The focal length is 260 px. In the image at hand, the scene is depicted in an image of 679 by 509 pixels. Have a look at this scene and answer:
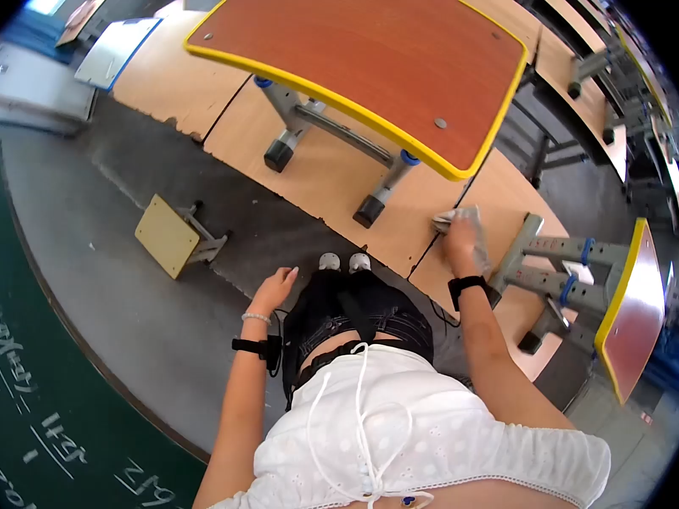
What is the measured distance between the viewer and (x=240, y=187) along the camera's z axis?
4.225ft

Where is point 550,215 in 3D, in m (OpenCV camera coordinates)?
(0.624, -0.126, 0.579)

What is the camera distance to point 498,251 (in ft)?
1.983

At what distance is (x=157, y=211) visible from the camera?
0.931 m

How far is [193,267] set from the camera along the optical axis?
3.797 feet

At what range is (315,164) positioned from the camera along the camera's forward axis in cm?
61.2

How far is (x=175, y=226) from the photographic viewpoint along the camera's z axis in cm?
94.7

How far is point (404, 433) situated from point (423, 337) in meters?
0.282

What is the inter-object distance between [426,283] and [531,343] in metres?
0.414

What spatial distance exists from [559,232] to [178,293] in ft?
4.549

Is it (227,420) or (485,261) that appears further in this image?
(485,261)

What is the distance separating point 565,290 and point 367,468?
0.456 m

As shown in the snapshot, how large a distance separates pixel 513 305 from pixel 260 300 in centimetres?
74.2

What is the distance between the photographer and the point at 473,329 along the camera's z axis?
1.245ft

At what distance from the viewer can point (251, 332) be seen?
426mm

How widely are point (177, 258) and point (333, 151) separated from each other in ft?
2.612

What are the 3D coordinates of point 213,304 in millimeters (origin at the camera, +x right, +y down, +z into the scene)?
(-553, 215, 1041)

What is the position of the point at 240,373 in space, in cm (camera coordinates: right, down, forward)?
(-16.3, 19.8, 38.0)

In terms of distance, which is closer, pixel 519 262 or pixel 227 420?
pixel 227 420

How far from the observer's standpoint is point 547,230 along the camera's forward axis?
22.62 inches
